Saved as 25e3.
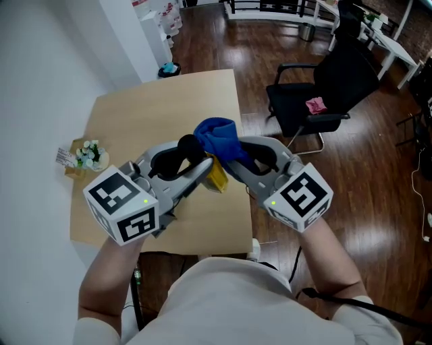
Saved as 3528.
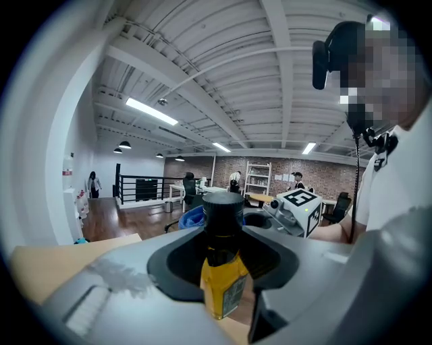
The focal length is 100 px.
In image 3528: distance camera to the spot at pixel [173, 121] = 2.05m.
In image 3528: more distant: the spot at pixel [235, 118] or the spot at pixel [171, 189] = The spot at pixel [171, 189].
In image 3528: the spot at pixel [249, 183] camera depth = 4.27m.
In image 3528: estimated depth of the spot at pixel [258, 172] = 4.35m.
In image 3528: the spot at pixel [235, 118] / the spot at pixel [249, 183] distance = 2.69m.
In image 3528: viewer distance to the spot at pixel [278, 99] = 1.65m.
